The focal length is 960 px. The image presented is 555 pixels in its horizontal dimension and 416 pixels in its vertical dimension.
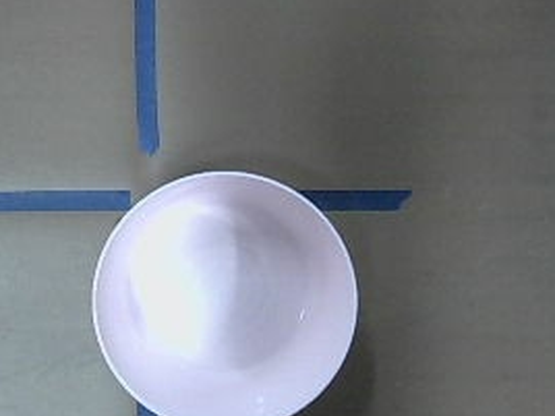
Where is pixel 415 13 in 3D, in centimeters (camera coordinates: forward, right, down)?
(46.9, 6.6, -9.4)

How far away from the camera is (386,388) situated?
487 mm

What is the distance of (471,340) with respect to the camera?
48.8 cm

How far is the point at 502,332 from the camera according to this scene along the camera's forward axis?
0.488 meters

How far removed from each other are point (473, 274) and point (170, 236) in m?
0.150

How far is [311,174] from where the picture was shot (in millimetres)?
474

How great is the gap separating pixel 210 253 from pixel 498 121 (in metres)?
0.154

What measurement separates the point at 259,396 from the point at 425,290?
9.9 cm

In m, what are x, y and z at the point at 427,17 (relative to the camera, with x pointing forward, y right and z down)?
(0.469, 0.072, -0.092)

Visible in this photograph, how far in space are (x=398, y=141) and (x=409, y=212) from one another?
1.38 inches

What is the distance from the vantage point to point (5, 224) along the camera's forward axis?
1.524 ft

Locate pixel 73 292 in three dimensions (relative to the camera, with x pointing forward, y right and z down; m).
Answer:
(0.471, -0.101, 0.042)

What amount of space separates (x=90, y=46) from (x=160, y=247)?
4.09 inches

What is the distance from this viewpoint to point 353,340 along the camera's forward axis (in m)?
0.484

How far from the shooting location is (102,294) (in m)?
0.434

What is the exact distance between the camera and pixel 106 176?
0.466 metres

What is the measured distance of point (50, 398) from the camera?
0.476m

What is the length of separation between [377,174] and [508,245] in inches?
2.88
